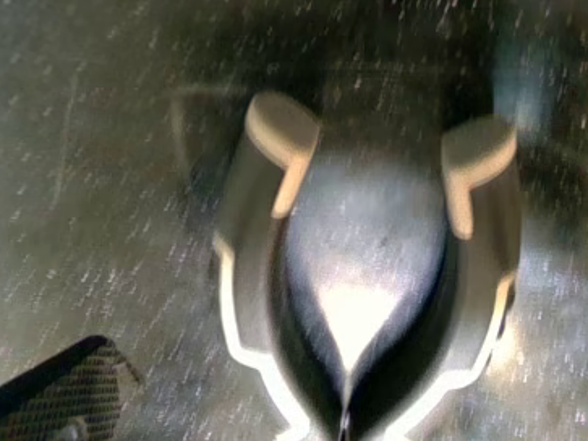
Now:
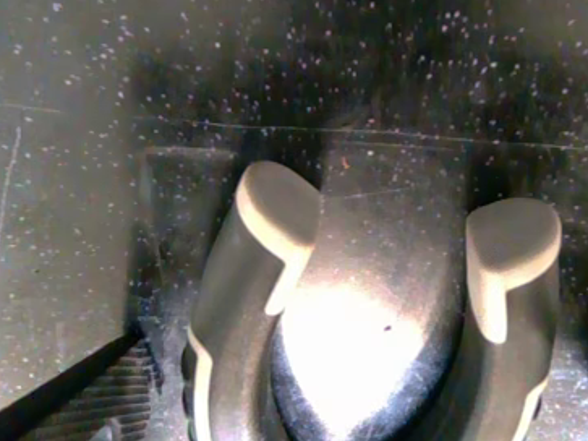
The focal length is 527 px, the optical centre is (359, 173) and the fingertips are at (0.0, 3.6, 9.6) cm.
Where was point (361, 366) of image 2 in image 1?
[364, 277]
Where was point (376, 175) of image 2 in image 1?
[364, 104]
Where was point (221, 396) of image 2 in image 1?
[242, 289]
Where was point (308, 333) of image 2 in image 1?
[317, 246]
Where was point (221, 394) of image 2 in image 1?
[242, 288]
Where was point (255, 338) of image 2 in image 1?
[267, 235]
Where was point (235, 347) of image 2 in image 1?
[253, 248]
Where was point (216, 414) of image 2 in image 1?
[240, 306]
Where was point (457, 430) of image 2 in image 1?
[445, 323]
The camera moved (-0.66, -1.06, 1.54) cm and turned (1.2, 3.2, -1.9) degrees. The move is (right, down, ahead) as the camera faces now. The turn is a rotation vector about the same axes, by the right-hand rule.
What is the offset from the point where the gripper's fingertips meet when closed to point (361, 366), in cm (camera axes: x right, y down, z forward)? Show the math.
Match in image 1: (364, 277)
Lens distortion: small
Corrected for the turn = (364, 277) rotated by (-1.2, -3.2, 1.9) degrees = (331, 288)
Parallax in y = 288 - 366 = -78 px
Pixels from centre = 288 - 173 = 115 px
Depth = (focal length * move down - pixels from centre * move ahead) / parallax = (527 * (-1.06) - 115 * 1.54) / (-78) = (-558.62 - 177.1) / (-78) = -735.72 / (-78) = 9.4 cm
Right of the camera = (x - centre x) * depth / focal length = (361 - 359) * 9.4 / 527 = 0.0 cm
Down from the camera = (y - centre y) * depth / focal length = (366 - 173) * 9.4 / 527 = 3.4 cm
From the fingertips = (right, down, depth) - fingertips = (0.0, 3.4, 9.4) - (0.0, 3.6, 9.6) = (0.0, -0.2, -0.2) cm
Would the fingertips close on that exact spot? yes
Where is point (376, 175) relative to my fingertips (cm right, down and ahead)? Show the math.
Match in image 1: (364, 104)
Lens distortion: small
Corrected for the turn = (364, 104) rotated by (-1.2, -3.2, 1.9) degrees = (337, 115)
Parallax in y = 115 - 175 = -60 px
Pixels from centre = 115 - 173 = -58 px
Depth = (focal length * move down - pixels from centre * move ahead) / parallax = (527 * (-1.06) - (-58) * 1.54) / (-60) = (-558.62 - (-89.32)) / (-60) = -469.3 / (-60) = 7.8 cm
Right of the camera = (x - centre x) * depth / focal length = (376 - 359) * 7.8 / 527 = 0.3 cm
Down from the camera = (y - centre y) * depth / focal length = (175 - 173) * 7.8 / 527 = 0.0 cm
From the fingertips = (right, down, depth) - fingertips = (0.3, 0.0, 7.8) - (0.0, 3.6, 9.6) = (0.3, -3.6, -1.8) cm
Would the fingertips close on that exact spot? no
